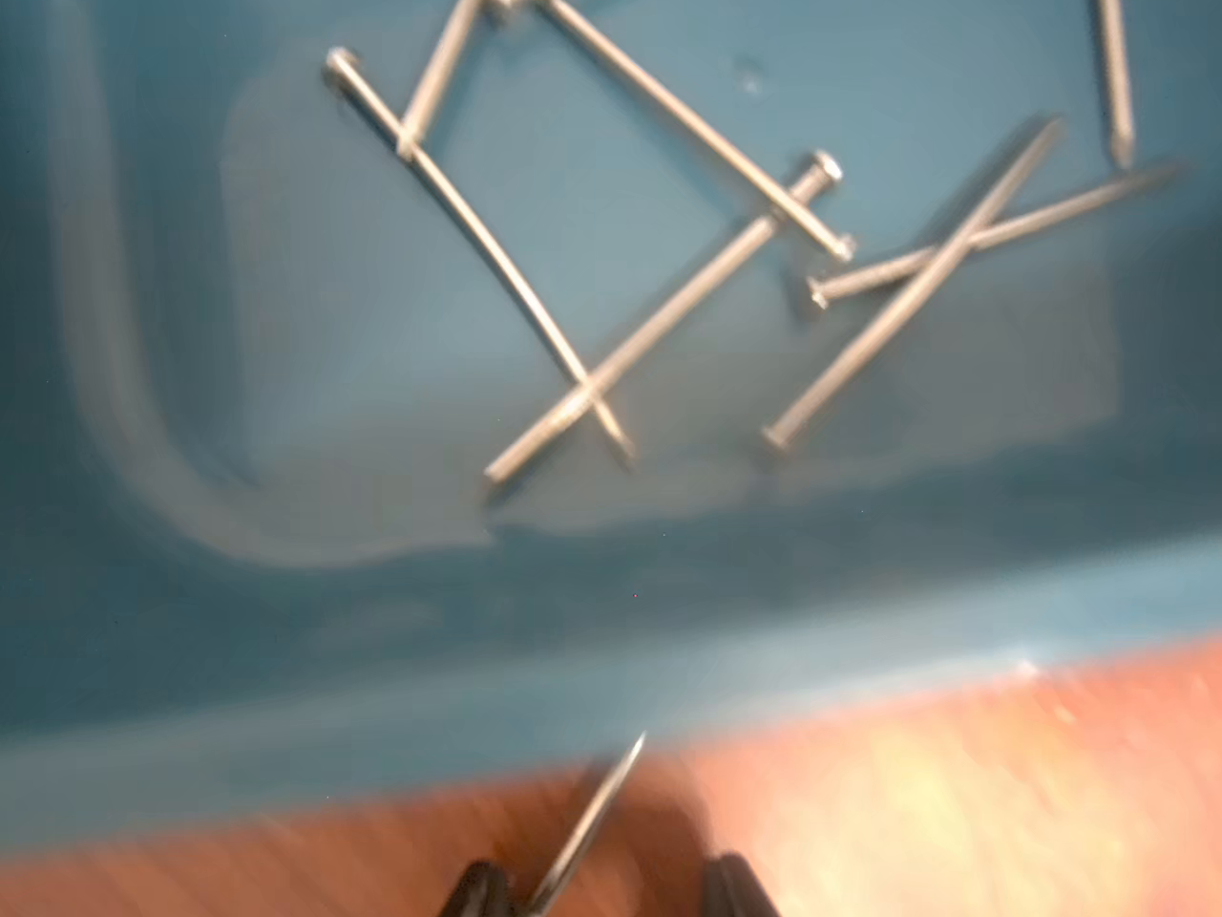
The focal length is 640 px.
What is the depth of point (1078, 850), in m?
0.10
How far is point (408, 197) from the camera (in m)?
0.10
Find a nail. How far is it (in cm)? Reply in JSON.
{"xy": [935, 272], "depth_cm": 10.5}
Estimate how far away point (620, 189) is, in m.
0.10
